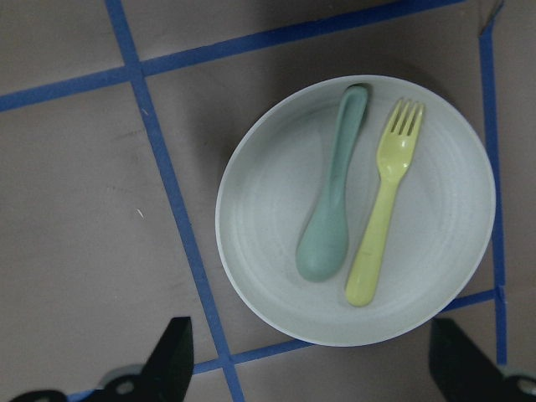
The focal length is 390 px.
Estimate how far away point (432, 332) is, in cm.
13.9
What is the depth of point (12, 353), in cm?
31.6
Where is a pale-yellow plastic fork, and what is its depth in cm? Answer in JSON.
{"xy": [380, 218], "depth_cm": 29.0}
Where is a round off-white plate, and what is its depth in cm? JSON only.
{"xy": [269, 209], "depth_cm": 29.6}
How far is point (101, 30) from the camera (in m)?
0.247
